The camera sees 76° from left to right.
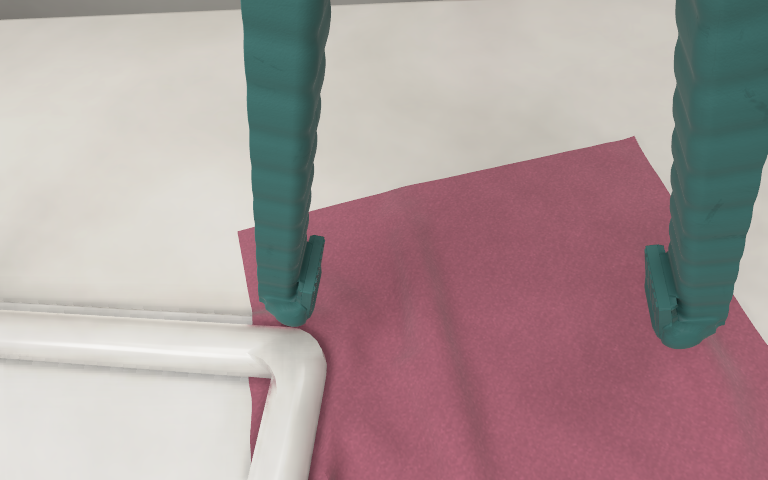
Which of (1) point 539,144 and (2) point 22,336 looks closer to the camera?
(2) point 22,336

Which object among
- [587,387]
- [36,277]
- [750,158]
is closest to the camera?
[750,158]

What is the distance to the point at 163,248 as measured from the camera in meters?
0.429

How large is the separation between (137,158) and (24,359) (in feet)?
0.696

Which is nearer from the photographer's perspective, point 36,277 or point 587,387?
point 587,387

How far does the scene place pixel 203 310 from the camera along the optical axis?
391 mm

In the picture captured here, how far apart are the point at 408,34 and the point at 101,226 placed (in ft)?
1.228

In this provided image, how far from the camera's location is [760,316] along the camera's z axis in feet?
1.113

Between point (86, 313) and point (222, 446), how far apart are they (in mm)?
165

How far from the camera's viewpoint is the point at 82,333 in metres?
0.357

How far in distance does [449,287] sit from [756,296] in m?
0.213

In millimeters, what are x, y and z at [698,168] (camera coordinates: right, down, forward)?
(104, -24, 164)

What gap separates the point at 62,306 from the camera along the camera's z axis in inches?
15.59

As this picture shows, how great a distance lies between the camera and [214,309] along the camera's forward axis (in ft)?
1.281

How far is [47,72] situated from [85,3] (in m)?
0.570

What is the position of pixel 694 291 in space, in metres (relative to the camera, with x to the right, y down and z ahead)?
(0.143, 0.024, 0.229)

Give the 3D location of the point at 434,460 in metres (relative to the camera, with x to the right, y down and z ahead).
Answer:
(0.031, 0.137, 0.309)

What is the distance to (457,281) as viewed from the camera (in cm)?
37.9

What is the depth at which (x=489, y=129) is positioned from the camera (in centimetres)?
46.4

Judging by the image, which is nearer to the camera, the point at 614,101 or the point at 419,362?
the point at 419,362

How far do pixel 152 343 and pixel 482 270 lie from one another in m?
0.245

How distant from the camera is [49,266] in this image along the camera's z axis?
43.3 cm

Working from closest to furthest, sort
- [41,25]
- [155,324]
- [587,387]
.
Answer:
[587,387] → [155,324] → [41,25]
